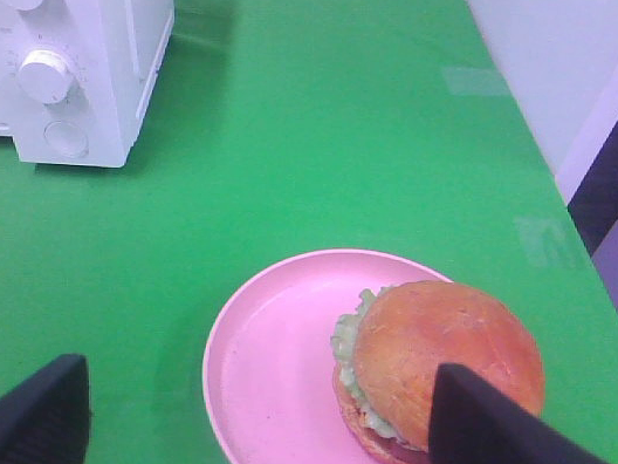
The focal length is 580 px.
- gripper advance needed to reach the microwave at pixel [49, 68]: 34.7 cm
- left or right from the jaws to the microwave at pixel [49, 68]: left
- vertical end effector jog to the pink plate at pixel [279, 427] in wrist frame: 16.6 cm down
